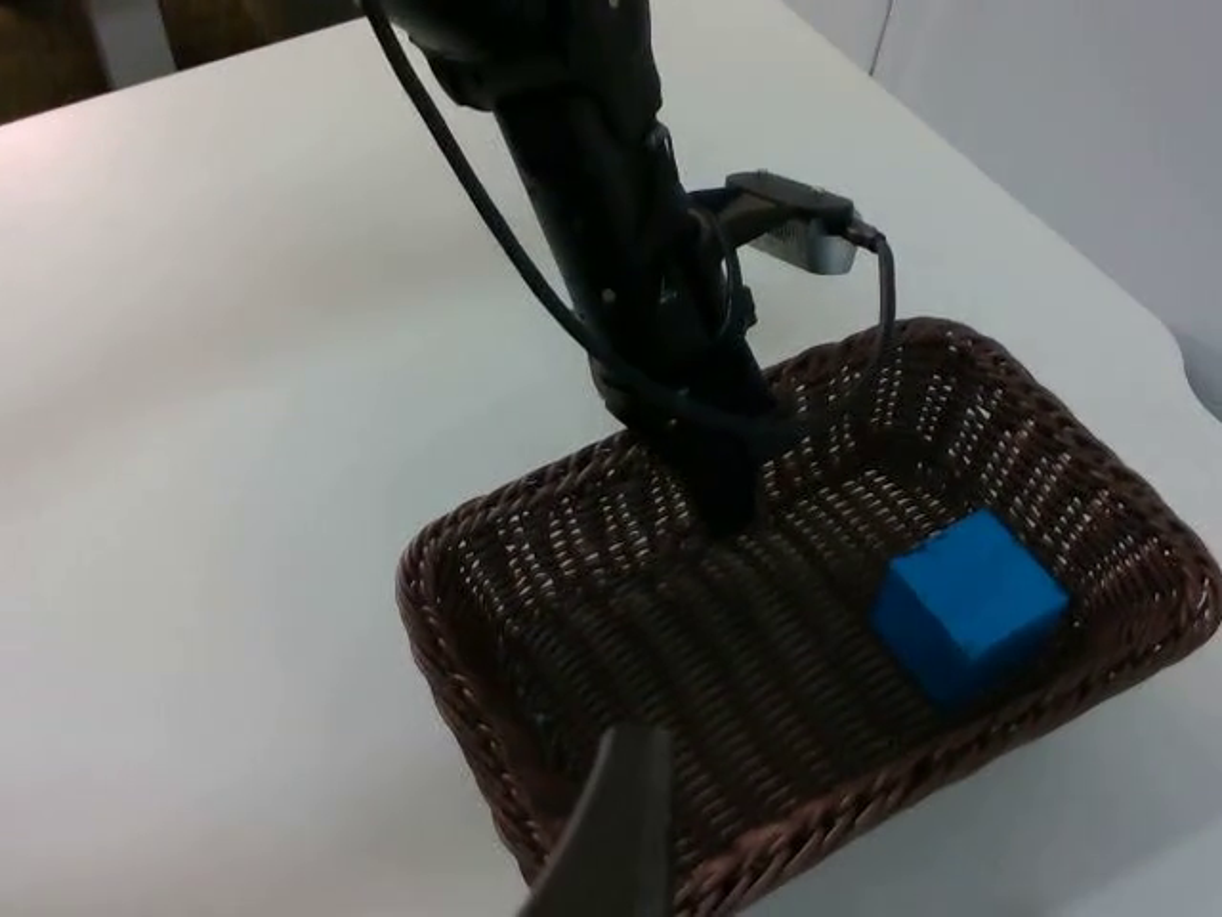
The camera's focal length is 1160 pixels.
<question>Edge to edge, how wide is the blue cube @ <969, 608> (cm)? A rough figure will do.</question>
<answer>7 centimetres</answer>
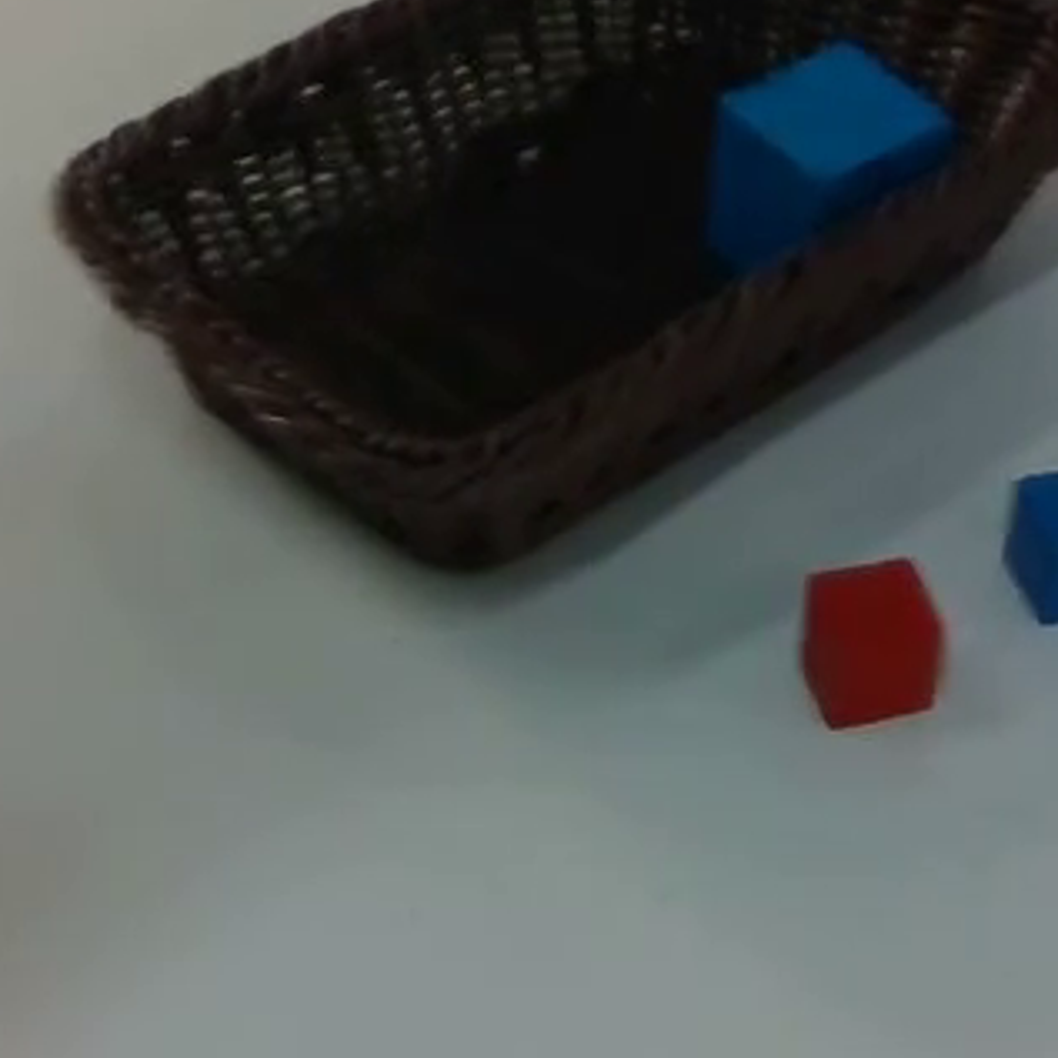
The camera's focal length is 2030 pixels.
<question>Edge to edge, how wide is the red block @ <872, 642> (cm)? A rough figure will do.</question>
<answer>4 centimetres</answer>
